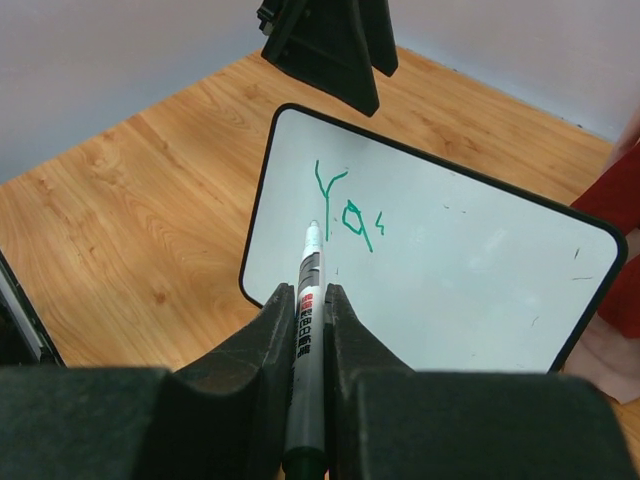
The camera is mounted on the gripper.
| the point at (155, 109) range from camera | 724 millimetres. |
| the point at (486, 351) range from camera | 329 millimetres. |
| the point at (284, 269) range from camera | 421 millimetres. |
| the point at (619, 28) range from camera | 530 millimetres. |
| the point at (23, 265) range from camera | 545 millimetres. |
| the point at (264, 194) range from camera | 416 millimetres. |
